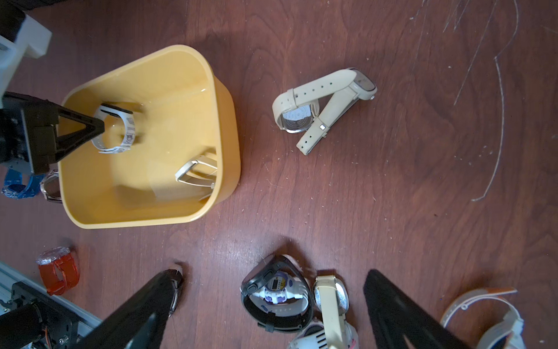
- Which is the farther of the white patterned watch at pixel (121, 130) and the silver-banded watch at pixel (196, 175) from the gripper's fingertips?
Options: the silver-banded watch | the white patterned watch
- the white patterned watch
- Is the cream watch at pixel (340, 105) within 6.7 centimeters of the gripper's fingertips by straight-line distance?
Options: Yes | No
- No
